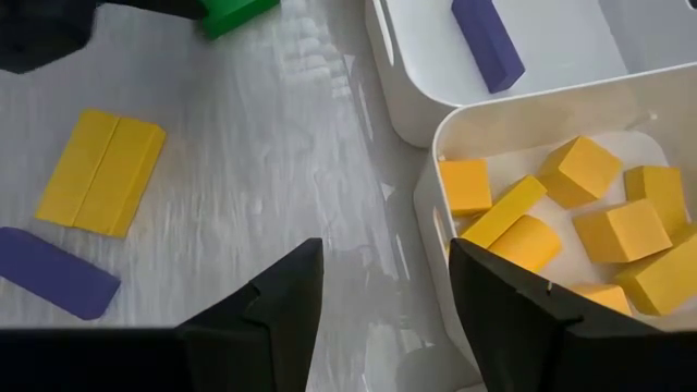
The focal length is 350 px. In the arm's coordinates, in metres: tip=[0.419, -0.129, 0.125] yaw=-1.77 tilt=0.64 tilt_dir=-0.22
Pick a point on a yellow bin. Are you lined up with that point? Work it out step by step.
Yellow bin: pixel (457, 142)
Where the gripper would land if lowered straight down: (359, 277)
Gap right in the picture ≈ 0.054 m
Gap up in the picture ≈ 0.072 m
Picture right, in the arm's axes = (cos(yaw), sin(yaw)) = (cos(-1.77), sin(-1.77)) = (-0.198, -0.980)
Picture up, in the arm's axes = (-sin(yaw), cos(yaw)) = (0.980, -0.198)
Move = gap right × picture right + gap up × picture up = 0.054 × (-0.198, -0.980) + 0.072 × (0.980, -0.198) = (0.060, -0.067) m
New position = tip + move = (0.419, -0.129) + (0.060, -0.067) = (0.479, -0.196) m
Length of the move = √(0.060² + (-0.067)²) = 0.090 m
Lined up (within 0.02 m)? 0.090 ≥ 0.02, so no
